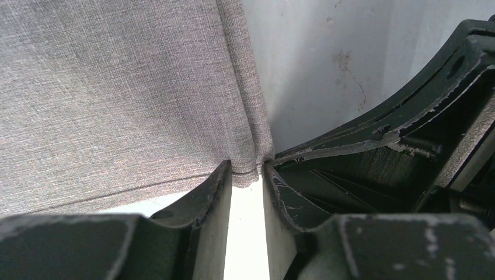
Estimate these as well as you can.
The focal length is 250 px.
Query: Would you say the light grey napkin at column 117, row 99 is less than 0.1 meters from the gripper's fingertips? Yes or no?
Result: yes
